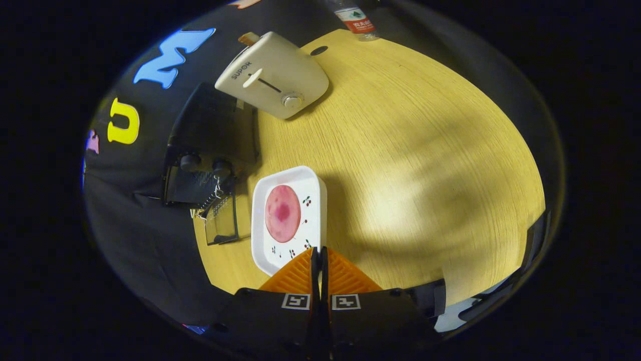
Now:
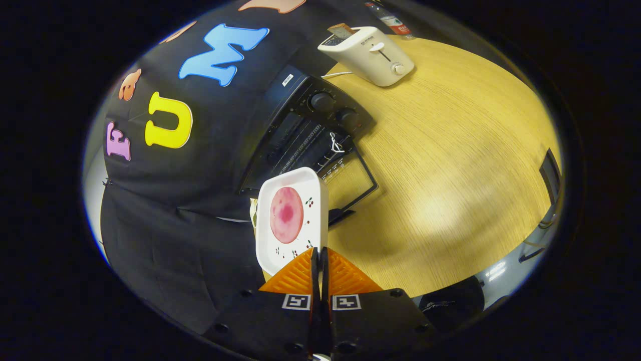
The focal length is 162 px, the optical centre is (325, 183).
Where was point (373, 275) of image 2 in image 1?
[234, 281]
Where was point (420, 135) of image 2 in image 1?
hidden
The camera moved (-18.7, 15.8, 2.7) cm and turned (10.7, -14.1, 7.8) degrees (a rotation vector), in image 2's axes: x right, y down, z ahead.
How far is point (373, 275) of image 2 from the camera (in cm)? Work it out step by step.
In image 1: (234, 281)
Lens distortion: too large to triangulate
Depth by eye: about 21.3 cm
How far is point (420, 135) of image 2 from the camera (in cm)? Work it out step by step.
In image 1: hidden, so can't triangulate
Depth by eye: about 23.6 cm
